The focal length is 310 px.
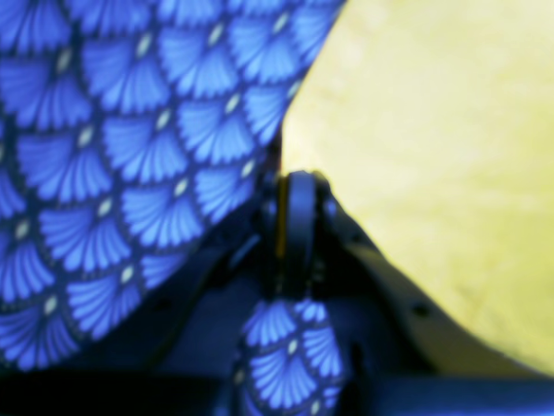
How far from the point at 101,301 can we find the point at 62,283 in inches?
0.61

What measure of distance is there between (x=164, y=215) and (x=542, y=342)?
21.5 cm

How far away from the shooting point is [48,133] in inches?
4.63

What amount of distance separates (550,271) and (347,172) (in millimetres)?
136

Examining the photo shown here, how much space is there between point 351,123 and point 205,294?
0.106 m

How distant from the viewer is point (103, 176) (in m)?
0.122

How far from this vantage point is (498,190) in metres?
0.161

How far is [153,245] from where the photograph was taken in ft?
0.417

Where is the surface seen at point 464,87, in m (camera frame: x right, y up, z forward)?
(0.095, 0.061, 0.154)

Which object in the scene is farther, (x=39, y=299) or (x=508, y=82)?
(x=508, y=82)

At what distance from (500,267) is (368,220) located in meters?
0.083

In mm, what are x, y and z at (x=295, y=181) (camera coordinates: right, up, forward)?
(6, 9, 101)

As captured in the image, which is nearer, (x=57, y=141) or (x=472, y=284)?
(x=57, y=141)

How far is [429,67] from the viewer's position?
0.490 ft

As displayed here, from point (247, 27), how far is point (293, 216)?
0.284ft

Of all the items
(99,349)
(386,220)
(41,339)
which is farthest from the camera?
(386,220)

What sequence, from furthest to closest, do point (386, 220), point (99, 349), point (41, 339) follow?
point (386, 220)
point (41, 339)
point (99, 349)

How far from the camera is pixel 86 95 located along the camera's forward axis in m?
0.120

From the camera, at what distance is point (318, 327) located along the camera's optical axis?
0.144 metres

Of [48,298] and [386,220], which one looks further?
[386,220]

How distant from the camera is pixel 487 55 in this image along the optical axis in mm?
156

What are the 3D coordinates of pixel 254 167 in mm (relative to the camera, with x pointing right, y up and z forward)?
(-9, 17, 135)

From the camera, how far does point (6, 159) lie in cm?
11.5
